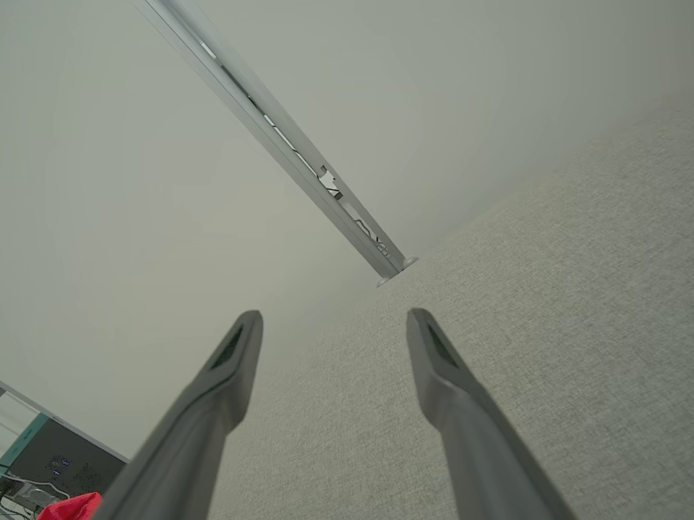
Measured point to point, the surface at 88,68 and the surface at 247,131 are 28.7 centimeters apart.
Depth comparison of the surface at 247,131 and the surface at 48,303: the farther is the surface at 48,303.
Along the camera's viewing axis, the surface at 131,326 is 81.8 centimeters out.
Looking through the camera, the surface at 88,68 is about 60.8 centimeters away.
Comparing the surface at 145,391 with the surface at 442,50, the object at greater depth is the surface at 145,391.
